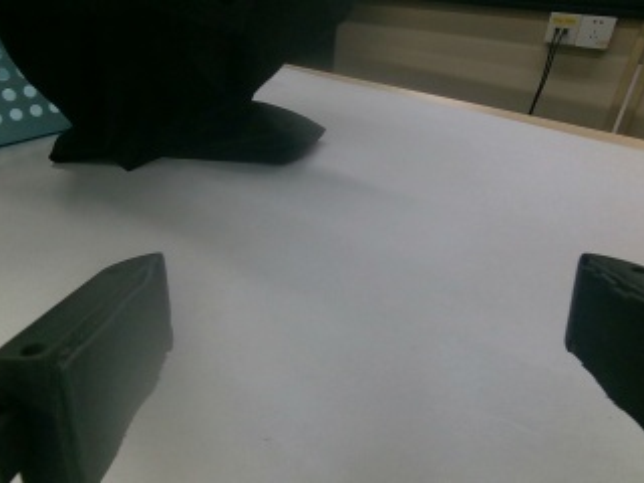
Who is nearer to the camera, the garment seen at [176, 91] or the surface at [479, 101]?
garment seen at [176, 91]
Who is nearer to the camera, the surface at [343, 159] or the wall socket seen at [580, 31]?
surface at [343, 159]
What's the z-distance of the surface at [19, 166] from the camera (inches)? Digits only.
13
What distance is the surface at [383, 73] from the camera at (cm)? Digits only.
166
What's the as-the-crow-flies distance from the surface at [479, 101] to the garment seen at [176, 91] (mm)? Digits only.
1407
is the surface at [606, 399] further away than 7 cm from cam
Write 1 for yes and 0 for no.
1
